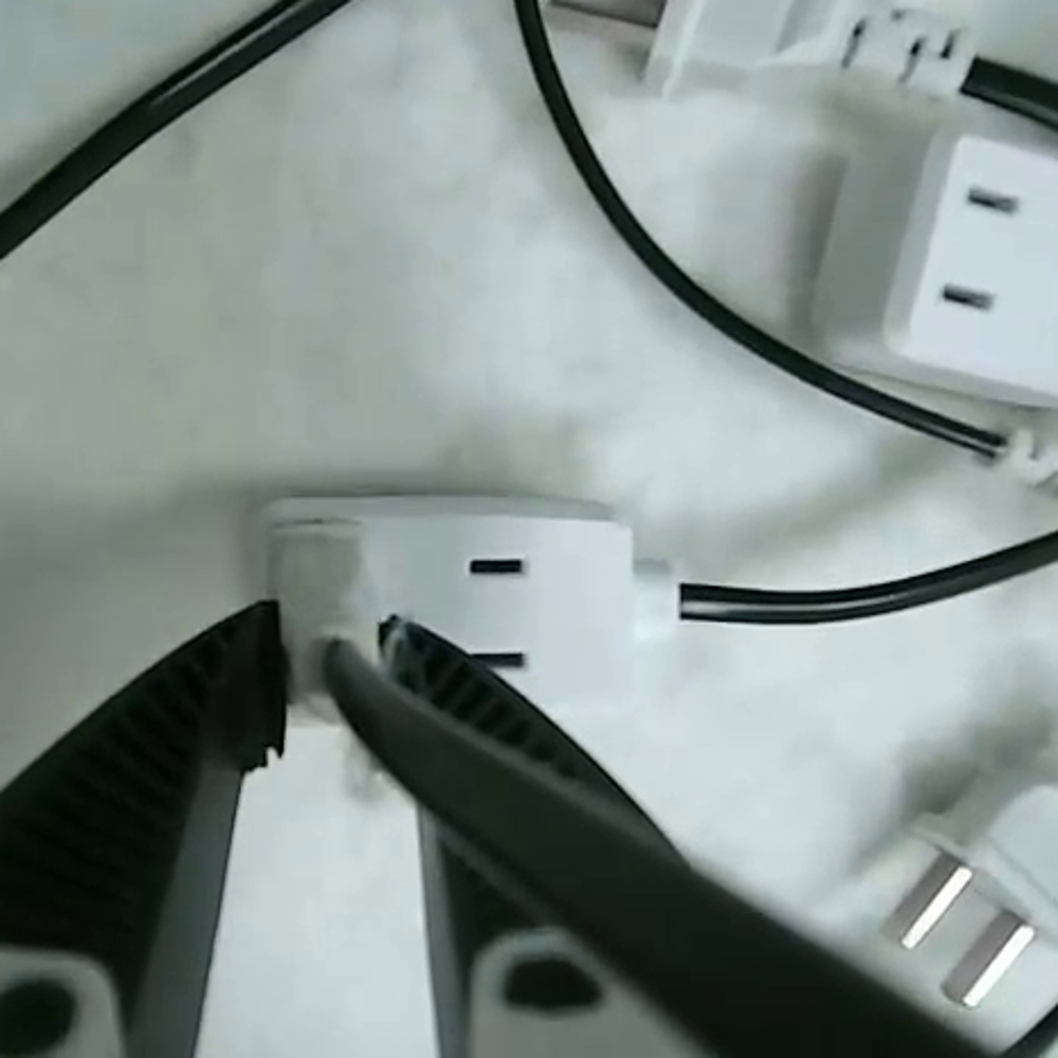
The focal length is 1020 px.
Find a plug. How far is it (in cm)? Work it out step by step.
Pixel: (723, 26)
Edges: (595, 31), (970, 34)
Span in the image = √((970 - 595)² + (34 - 31)²) = 375 px
True span ≈ 4.6 cm
Depth = focal length · true span / span in the image = 1020 · 4.6 / 375 = 12.5 cm
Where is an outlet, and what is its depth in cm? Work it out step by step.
Pixel: (950, 287)
Edges: (944, 386), (994, 139)
Span in the image = √((994 - 944)² + (386 - 139)²) = 252 px
True span ≈ 3.0 cm
Depth = focal length · true span / span in the image = 1020 · 3.0 / 252 = 12.1 cm
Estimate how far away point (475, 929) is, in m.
0.084
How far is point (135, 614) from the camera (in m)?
0.133
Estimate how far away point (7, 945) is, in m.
0.079
